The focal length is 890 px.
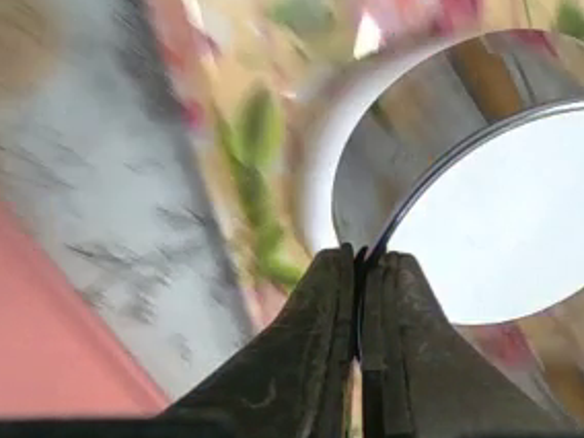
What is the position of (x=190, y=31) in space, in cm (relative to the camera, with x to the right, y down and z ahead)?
(-2.7, -5.1, 24.0)

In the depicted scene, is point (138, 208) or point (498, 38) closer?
point (498, 38)

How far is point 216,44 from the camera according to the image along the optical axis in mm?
245

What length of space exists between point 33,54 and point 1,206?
43 mm

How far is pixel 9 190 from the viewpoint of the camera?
0.25 m

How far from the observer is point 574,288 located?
183 millimetres

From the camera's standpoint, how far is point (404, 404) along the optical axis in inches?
3.24

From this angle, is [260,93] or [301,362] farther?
[260,93]

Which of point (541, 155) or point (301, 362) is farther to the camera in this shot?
point (541, 155)

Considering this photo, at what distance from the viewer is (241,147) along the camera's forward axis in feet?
0.85

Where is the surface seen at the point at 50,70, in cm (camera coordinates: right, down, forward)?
(-6.3, -4.0, 24.0)

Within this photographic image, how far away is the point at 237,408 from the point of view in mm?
82

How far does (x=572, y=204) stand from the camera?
176 millimetres

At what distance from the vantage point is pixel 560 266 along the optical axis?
0.594 feet

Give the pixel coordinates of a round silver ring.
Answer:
[443,132]

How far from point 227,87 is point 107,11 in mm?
38

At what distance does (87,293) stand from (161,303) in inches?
0.86

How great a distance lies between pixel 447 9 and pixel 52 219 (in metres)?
0.13
